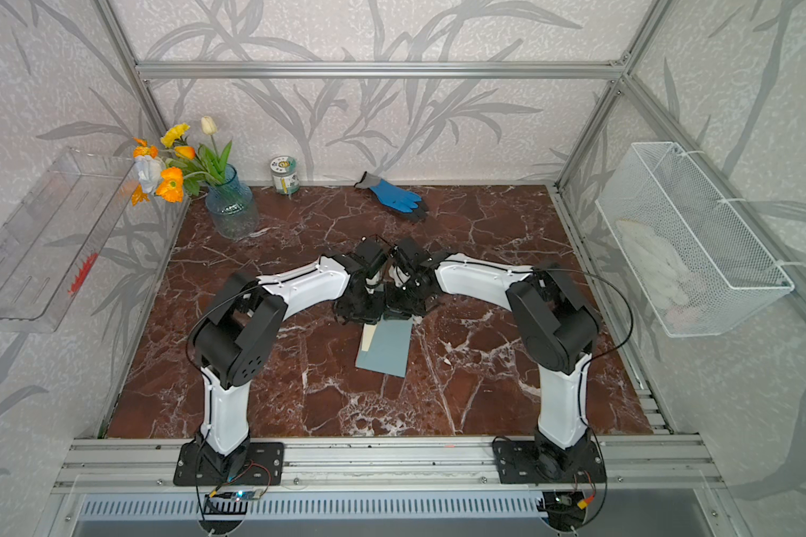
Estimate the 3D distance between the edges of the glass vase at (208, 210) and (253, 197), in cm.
11.7
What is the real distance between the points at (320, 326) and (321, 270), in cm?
35.1
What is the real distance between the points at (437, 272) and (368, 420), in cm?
35.5
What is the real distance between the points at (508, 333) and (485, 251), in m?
0.233
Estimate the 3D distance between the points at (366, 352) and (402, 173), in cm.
58.2
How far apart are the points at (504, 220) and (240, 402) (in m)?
0.874
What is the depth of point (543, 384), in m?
0.605
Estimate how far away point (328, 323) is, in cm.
93.9
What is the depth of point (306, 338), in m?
0.916
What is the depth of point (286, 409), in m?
0.819
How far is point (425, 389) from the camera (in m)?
0.844
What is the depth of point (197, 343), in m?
0.520
